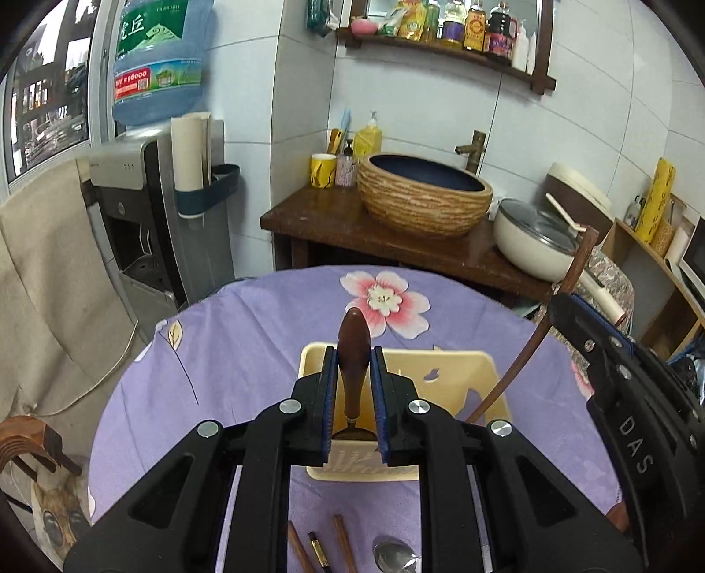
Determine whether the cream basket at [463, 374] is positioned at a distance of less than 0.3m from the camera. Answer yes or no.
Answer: yes
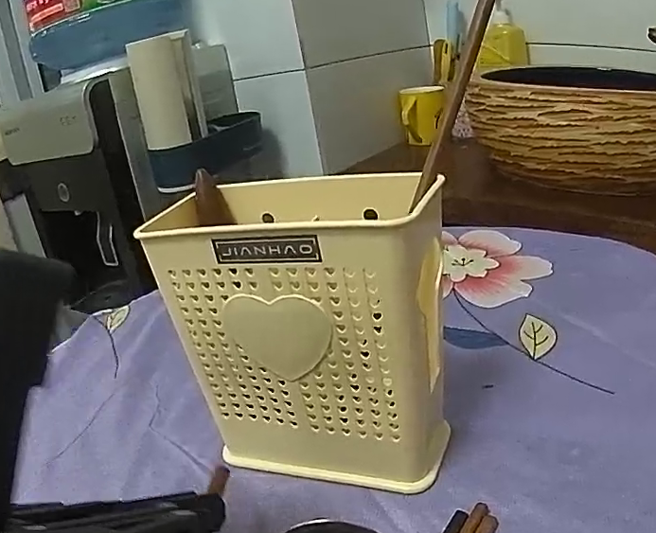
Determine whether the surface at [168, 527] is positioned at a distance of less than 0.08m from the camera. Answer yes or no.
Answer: no
